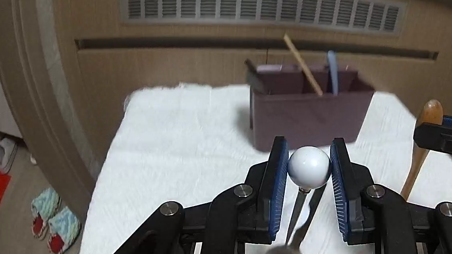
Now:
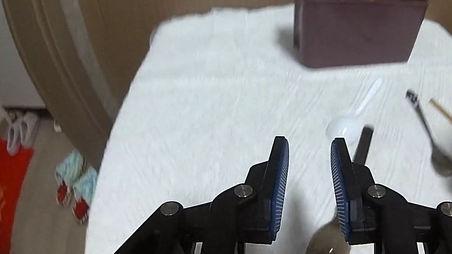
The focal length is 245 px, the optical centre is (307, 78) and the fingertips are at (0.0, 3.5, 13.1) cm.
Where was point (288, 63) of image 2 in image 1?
[243, 146]
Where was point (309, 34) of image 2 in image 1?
[260, 124]
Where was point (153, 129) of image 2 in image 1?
[129, 198]
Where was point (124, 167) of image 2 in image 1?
[105, 229]
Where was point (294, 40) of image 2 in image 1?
[250, 122]
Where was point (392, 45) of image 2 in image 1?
[340, 128]
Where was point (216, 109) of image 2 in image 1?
[180, 186]
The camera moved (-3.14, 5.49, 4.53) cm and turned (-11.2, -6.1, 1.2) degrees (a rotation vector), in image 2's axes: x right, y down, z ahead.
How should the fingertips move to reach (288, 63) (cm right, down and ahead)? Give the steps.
Same point in image 1: (243, 146)
Lens distortion: too large to triangulate
Estimated depth: about 34.1 cm
Right of the camera = (x - centre x) * depth / focal length = (288 - 307) * 34.1 / 245 = -2.6 cm
Down from the camera = (y - centre y) * depth / focal length = (63 - 78) * 34.1 / 245 = -2.1 cm
From the fingertips = (right, down, depth) - fingertips = (-2.6, -2.1, 34.1) - (0.0, 3.5, 13.1) = (-2.6, -5.6, 21.0) cm
Would the fingertips close on that exact spot? no
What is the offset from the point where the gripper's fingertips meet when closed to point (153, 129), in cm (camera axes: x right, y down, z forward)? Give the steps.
Same point in image 1: (129, 198)
Lens distortion: too large to triangulate
Estimated depth: about 23.0 cm
Right of the camera: about -17.1 cm
Down from the camera: about 5.6 cm
From the fingertips = (right, down, depth) - fingertips = (-17.1, 5.6, 23.0) - (0.0, 3.5, 13.1) = (-17.1, 2.1, 9.9) cm
Would the fingertips close on that exact spot? no
